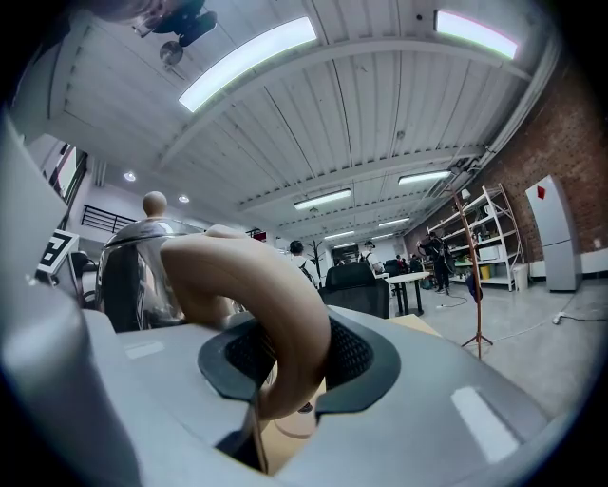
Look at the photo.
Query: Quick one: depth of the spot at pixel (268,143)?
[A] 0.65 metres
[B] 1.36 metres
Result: B
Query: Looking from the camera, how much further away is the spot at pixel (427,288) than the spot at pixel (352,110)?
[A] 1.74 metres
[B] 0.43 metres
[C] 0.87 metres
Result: A
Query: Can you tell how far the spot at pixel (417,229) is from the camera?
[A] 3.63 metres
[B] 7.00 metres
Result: A
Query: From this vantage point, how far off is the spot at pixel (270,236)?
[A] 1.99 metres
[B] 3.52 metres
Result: B
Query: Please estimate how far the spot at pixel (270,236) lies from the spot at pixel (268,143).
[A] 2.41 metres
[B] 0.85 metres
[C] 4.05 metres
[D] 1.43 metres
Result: A
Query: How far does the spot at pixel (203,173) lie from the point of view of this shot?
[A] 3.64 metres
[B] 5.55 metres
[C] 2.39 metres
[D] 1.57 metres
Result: D
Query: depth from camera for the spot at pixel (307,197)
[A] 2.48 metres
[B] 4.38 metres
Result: A
